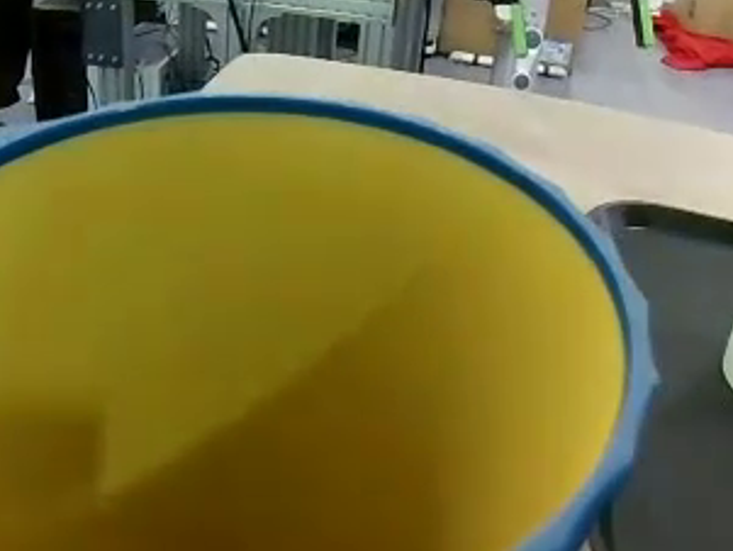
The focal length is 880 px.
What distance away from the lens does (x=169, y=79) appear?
1.771 meters

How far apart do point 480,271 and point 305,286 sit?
2.7 centimetres

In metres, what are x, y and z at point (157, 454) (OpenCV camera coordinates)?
(-0.033, 0.028, 0.134)

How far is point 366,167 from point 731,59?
14.351 feet

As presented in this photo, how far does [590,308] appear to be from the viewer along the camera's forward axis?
0.303ft

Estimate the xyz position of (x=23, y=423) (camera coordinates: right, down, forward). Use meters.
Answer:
(-0.046, 0.020, 0.112)

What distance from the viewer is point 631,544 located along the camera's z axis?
12.95 inches

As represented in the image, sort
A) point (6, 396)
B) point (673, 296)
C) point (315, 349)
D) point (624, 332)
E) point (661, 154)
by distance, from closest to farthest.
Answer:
point (624, 332), point (6, 396), point (315, 349), point (673, 296), point (661, 154)

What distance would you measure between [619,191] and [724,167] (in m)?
0.131

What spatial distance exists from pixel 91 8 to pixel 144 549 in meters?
1.673

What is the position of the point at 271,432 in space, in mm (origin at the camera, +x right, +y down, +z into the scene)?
(-15, 25, 138)

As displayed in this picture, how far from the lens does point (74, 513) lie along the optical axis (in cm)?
12.6

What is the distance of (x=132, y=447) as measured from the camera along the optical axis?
13.1 cm

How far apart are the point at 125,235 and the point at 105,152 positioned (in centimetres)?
1.2

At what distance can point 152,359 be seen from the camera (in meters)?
0.126

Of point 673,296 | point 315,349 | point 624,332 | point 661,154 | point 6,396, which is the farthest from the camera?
point 661,154

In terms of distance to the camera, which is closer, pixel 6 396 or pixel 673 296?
pixel 6 396

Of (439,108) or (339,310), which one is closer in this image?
(339,310)

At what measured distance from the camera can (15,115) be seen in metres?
2.236

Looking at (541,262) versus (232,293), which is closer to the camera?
(541,262)

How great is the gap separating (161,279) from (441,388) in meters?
0.042

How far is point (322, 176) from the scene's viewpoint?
0.383ft

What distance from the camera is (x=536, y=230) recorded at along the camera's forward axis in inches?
4.01
